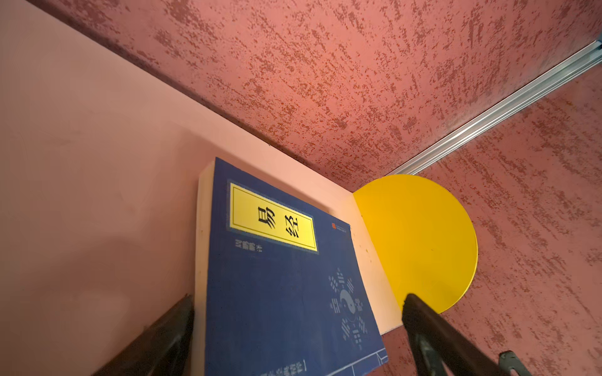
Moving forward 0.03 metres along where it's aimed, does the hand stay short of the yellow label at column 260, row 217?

Yep

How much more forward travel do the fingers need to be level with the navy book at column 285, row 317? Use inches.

Approximately 0.7 inches.

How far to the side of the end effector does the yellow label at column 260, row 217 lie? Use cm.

Best guess: 2.7 centimetres to the left.

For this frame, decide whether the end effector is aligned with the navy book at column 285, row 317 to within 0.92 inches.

Nope

